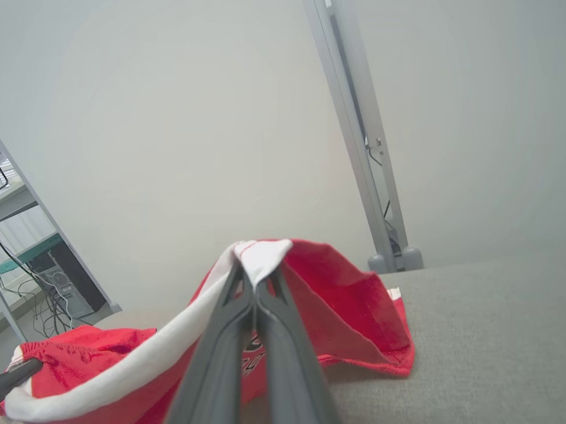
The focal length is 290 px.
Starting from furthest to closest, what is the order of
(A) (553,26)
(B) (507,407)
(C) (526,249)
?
(C) (526,249), (A) (553,26), (B) (507,407)

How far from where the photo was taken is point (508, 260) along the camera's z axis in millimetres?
390

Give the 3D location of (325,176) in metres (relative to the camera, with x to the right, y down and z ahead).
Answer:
(0.089, -0.077, 0.648)

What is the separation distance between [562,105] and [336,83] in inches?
14.43

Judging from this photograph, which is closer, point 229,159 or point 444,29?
point 444,29

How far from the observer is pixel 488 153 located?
1.830 feet

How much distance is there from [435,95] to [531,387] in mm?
469

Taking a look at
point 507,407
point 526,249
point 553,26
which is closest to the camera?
point 507,407

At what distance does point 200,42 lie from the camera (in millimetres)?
597

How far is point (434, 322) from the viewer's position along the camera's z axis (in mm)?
324

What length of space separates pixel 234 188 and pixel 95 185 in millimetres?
455

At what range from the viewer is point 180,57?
0.62m

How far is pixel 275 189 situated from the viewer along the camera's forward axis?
0.69 metres

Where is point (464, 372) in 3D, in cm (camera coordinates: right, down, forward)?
(15.3, 13.6, 25.9)

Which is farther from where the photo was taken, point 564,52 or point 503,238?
point 503,238

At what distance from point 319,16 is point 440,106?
0.27 meters

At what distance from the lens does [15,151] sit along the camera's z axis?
0.85m

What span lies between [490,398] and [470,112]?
0.47 meters

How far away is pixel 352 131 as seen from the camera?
1.980 feet

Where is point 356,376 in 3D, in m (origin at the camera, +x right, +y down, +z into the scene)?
(0.069, 0.157, 0.285)

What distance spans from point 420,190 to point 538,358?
0.40 meters

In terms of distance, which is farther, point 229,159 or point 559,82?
point 229,159

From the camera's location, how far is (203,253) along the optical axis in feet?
2.68
